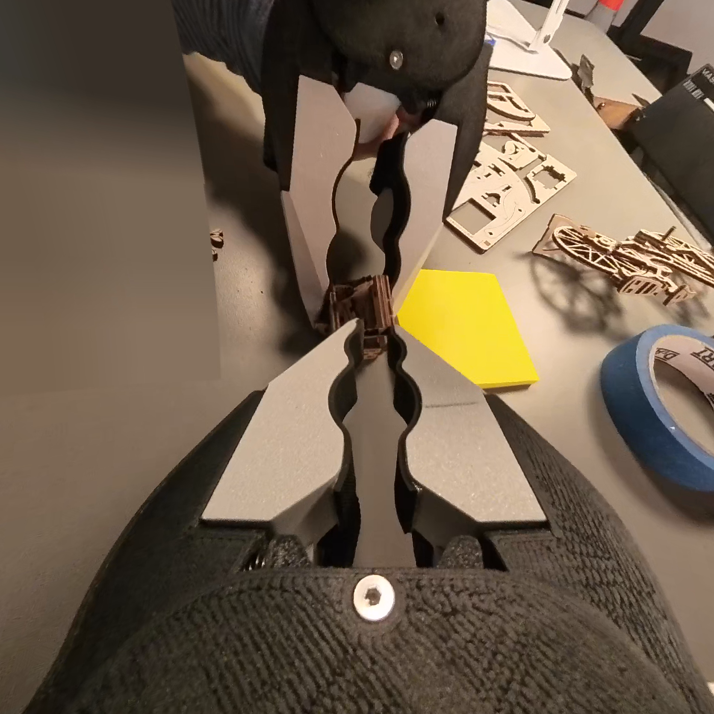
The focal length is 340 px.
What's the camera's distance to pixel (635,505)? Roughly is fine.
around 17 centimetres
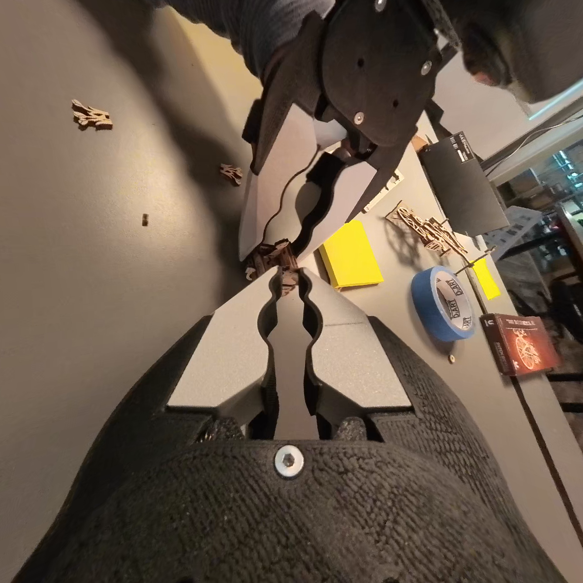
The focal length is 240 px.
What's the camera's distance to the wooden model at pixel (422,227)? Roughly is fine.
around 34 centimetres
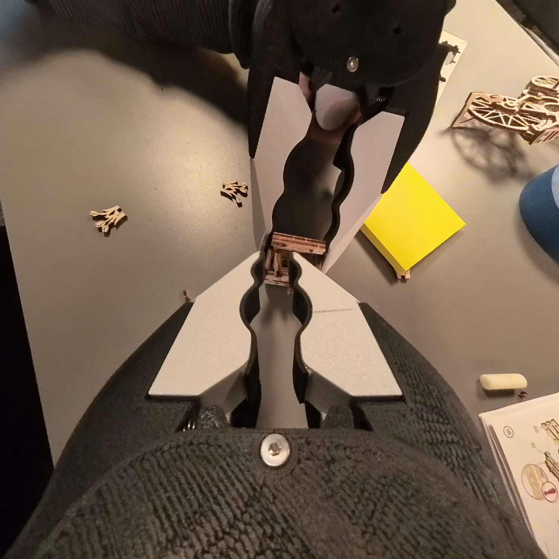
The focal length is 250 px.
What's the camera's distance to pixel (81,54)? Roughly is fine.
around 21 centimetres
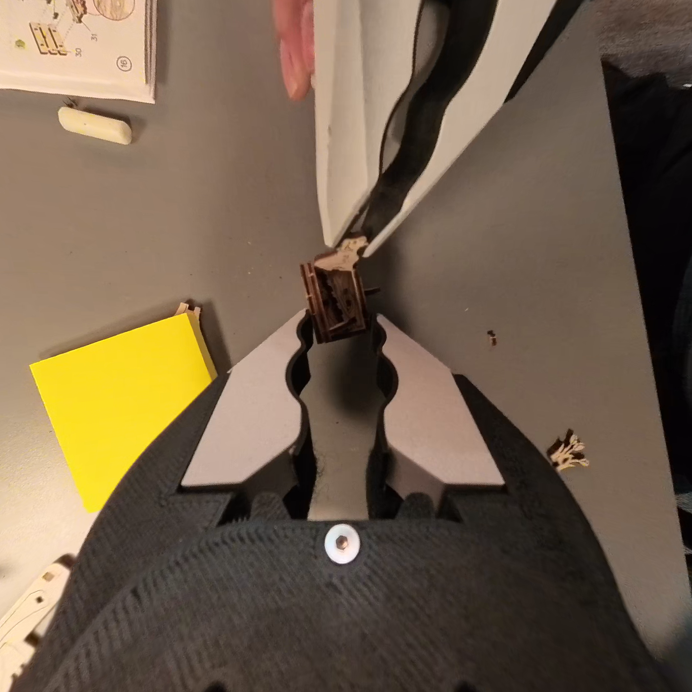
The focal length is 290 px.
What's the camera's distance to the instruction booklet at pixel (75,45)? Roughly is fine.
around 13 centimetres
